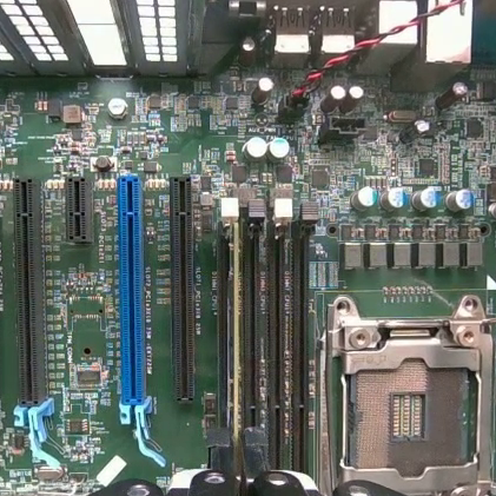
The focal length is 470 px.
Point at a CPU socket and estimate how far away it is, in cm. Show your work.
Position in the image: (410, 404)
Edge pixels: (327, 409), (491, 405)
Apparent size = sqrt((491 - 327)^2 + (409 - 405)^2) = 164 px
Actual size: about 7.2 cm
Depth = focal length * actual size / apparent size = 470 * 7.2 / 164 = 20.6 cm
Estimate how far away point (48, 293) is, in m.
0.19
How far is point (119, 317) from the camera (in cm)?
19.2
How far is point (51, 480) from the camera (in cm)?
19.4
